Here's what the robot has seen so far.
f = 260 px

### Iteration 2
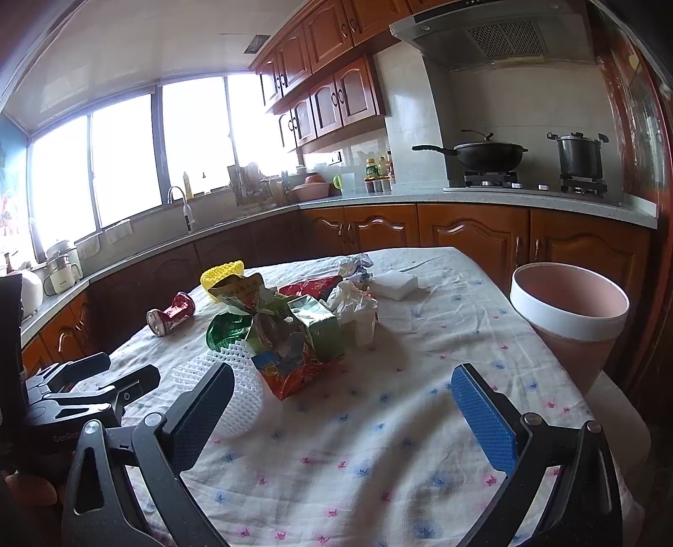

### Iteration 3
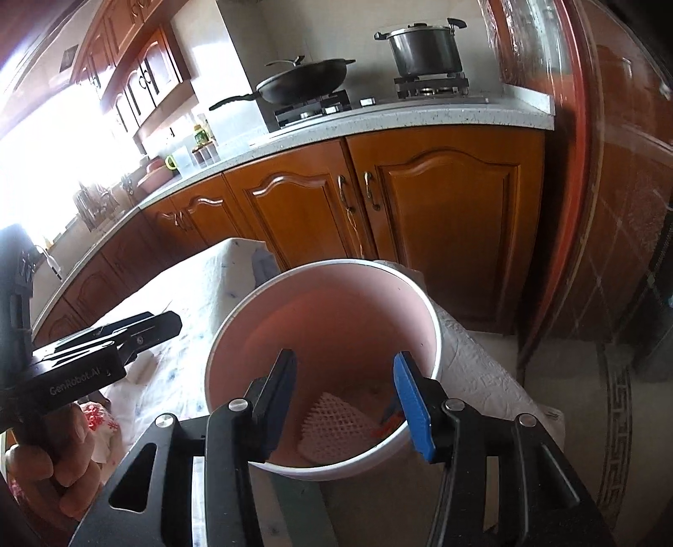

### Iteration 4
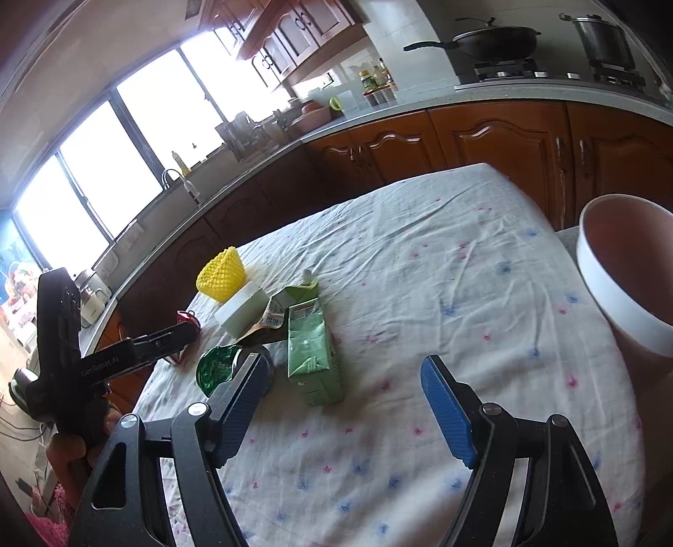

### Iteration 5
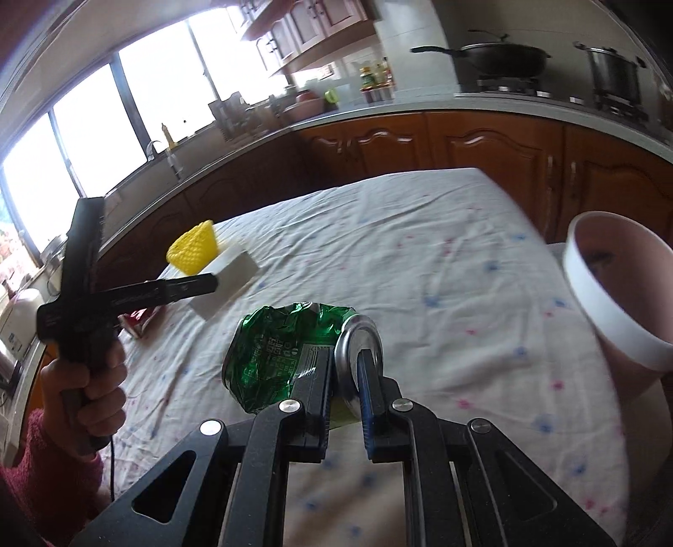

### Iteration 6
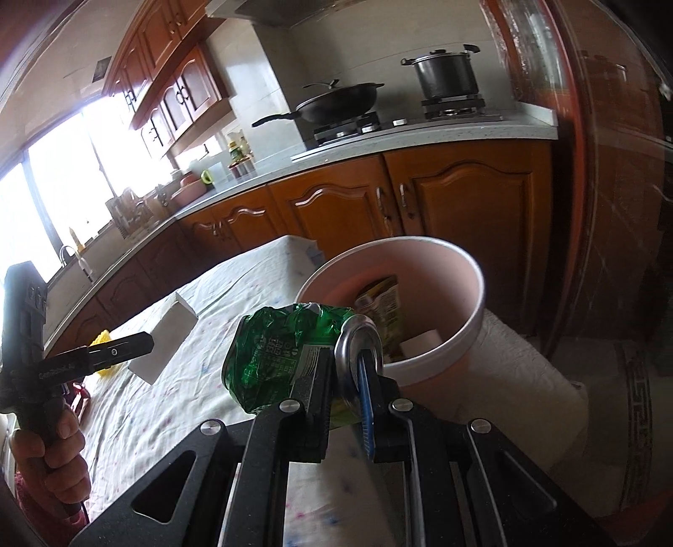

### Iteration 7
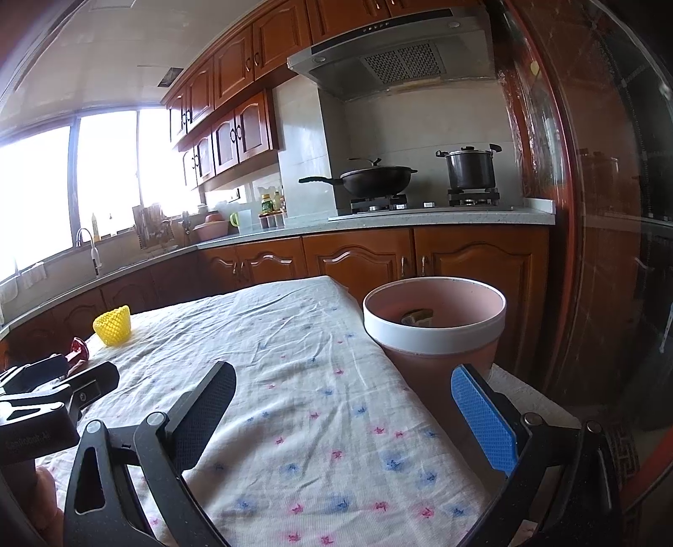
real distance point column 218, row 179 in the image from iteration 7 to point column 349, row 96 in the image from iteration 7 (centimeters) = 111
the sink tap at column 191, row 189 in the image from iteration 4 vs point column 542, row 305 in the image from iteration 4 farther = sink tap at column 191, row 189 in the image from iteration 4
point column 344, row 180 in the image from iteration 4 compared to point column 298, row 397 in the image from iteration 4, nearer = point column 298, row 397 in the image from iteration 4
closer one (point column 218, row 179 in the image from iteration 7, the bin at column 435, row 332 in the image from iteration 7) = bin at column 435, row 332 in the image from iteration 7
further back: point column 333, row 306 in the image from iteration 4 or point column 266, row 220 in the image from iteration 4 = point column 266, row 220 in the image from iteration 4
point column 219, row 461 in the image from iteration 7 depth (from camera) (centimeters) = 15
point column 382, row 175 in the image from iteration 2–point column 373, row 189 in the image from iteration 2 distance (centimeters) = 16
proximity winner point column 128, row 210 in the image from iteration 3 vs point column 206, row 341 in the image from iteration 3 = point column 206, row 341 in the image from iteration 3
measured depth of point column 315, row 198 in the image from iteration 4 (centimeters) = 139
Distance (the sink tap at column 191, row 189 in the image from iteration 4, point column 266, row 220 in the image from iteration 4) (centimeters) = 60
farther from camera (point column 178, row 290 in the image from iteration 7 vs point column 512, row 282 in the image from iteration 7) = point column 178, row 290 in the image from iteration 7
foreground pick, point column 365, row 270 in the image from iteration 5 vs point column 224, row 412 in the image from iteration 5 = point column 224, row 412 in the image from iteration 5
